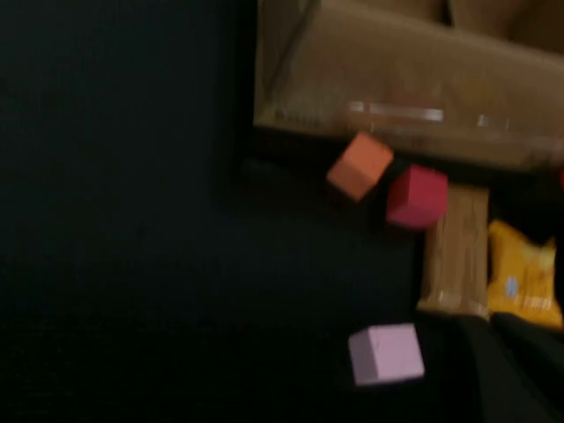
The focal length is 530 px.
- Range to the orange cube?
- The orange cube sits about 42.7 centimeters away.
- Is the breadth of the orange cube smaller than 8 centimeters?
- yes
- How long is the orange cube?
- It comes to about 5.0 centimeters.
